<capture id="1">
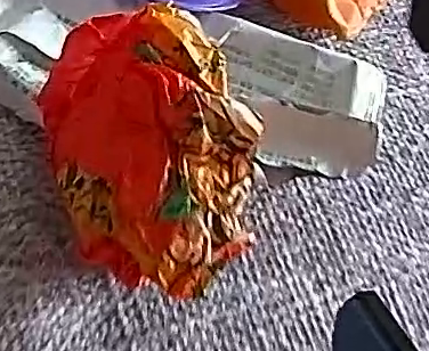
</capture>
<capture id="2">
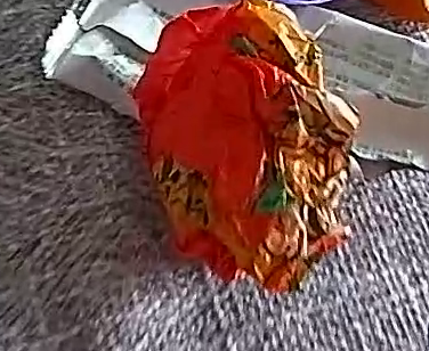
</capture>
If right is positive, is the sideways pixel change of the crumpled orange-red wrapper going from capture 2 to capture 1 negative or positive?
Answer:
negative
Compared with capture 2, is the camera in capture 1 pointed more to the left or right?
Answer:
right
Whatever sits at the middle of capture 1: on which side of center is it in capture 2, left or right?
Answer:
right
